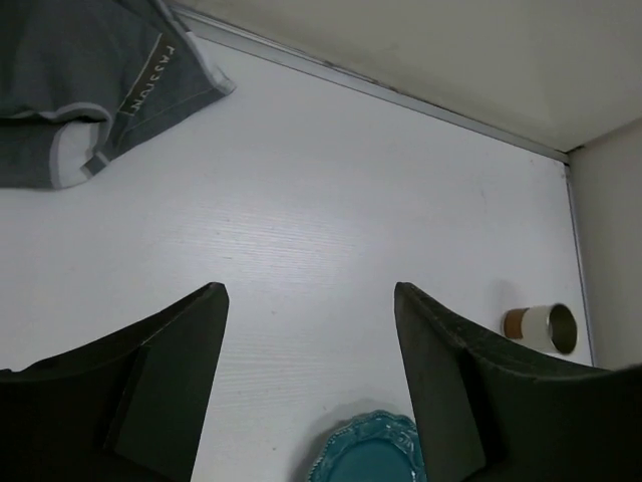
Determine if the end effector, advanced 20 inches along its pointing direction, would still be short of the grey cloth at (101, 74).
No
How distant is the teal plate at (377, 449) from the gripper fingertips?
Approx. 405 millimeters
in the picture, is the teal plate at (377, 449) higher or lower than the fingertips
Lower
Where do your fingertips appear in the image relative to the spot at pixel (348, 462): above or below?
Above
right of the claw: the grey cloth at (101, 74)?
No
